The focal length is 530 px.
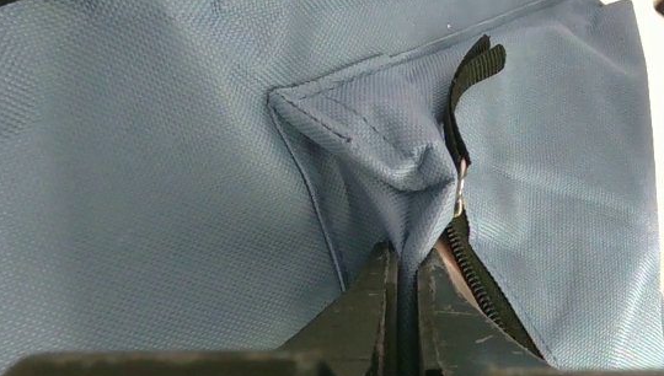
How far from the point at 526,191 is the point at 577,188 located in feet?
0.065

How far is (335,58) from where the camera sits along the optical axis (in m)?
0.147

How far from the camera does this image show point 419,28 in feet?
0.548

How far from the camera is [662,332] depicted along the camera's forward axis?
169mm

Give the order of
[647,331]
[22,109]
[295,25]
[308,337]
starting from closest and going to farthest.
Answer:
[308,337] < [22,109] < [295,25] < [647,331]

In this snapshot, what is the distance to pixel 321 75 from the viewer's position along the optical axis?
14.4 centimetres

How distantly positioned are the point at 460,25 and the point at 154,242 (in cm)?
11.9

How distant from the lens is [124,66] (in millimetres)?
124

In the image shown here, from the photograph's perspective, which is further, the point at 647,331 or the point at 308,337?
the point at 647,331

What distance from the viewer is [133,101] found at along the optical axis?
12.5 cm

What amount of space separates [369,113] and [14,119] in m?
0.077

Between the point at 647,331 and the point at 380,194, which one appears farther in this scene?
the point at 647,331

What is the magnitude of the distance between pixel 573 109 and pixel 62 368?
18.0 cm

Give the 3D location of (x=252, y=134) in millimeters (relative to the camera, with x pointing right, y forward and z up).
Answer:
(-19, 132, 13)

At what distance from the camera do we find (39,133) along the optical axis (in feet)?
0.393

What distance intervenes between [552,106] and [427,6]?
0.182 ft

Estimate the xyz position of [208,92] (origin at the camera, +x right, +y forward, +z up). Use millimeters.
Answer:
(-28, 128, 22)

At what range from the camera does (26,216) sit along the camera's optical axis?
120 mm

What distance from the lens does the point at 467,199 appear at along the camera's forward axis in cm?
15.2

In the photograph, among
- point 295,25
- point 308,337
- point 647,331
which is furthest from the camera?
point 647,331

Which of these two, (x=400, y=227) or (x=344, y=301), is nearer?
(x=344, y=301)

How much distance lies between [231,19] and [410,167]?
55 millimetres

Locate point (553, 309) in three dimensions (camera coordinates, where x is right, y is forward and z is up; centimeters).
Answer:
(6.7, 15.3, -3.7)
